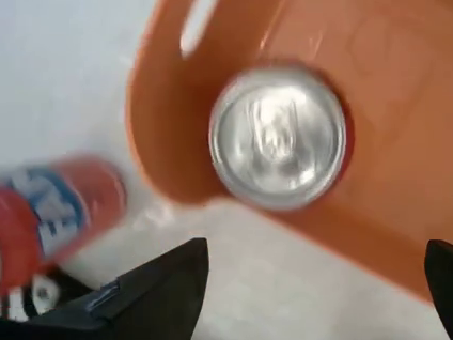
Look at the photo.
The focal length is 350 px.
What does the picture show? A wrist camera view looks down on a can with a silver top in an orange container, with a red bottle-like object with a blue and white label to the left on a pale surface.
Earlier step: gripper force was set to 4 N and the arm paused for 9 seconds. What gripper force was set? The gripper force was set to 4 N.
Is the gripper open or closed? Open.
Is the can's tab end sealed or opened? It looks sealed.
Does the object seen at 277,133 measure less than 32 mm from side to side? no
